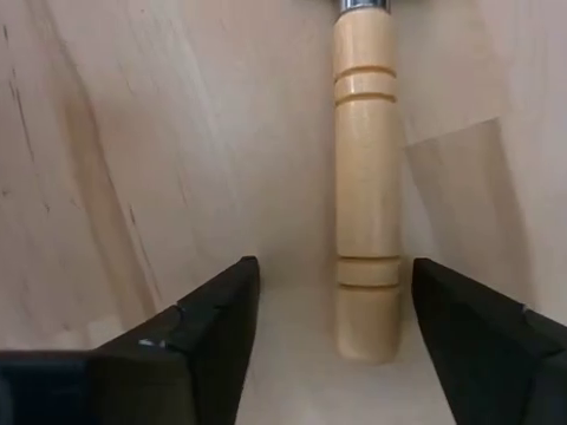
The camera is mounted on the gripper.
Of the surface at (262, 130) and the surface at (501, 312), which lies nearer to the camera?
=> The surface at (501, 312).
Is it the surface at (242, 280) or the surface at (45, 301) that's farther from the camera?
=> The surface at (45, 301).
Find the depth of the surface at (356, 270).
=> 103 millimetres.
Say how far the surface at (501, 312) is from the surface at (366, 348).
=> 41 millimetres.
